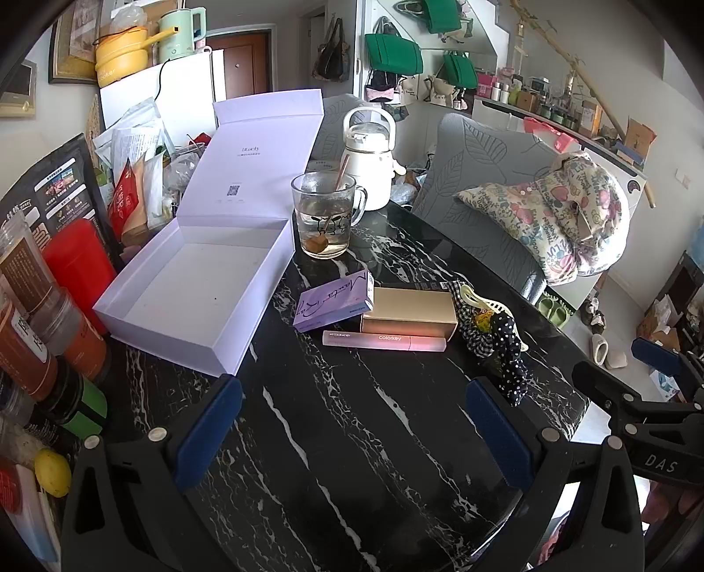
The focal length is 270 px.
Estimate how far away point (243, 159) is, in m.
0.390
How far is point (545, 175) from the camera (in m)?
0.413
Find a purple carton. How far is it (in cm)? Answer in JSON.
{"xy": [348, 296], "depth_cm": 27.2}
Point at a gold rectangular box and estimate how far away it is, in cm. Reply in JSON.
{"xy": [401, 312], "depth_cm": 27.3}
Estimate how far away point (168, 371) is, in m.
0.248
